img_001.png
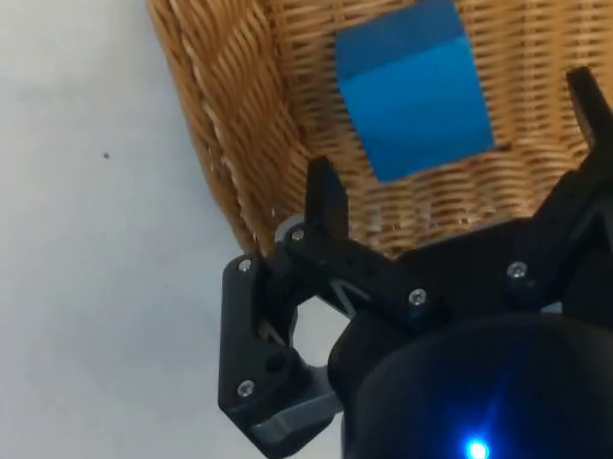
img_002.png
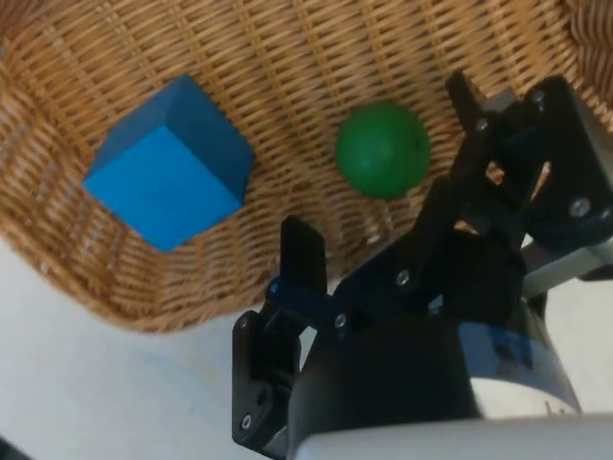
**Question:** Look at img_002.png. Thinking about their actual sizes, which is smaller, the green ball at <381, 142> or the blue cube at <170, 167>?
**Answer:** green ball

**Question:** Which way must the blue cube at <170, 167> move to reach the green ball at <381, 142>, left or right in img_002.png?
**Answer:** right

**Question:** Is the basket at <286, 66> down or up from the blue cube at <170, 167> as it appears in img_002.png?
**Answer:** up

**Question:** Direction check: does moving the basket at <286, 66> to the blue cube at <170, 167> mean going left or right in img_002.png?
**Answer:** left

